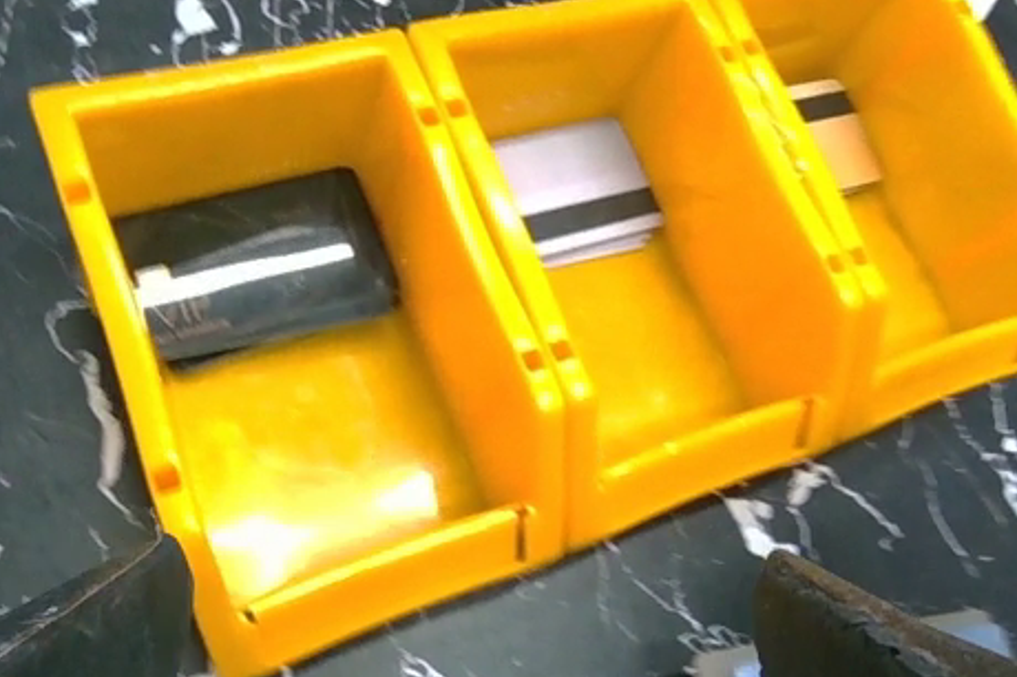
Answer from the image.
I need the length of the orange tray. In mm, please. Roughly is fine. Answer in JSON.
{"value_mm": 180}

Could you tell me the width of the orange tray in mm? Roughly is fine. Answer in JSON.
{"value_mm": 116}

What is the depth value of the orange tray in mm? Roughly is fine. Answer in JSON.
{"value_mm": 315}

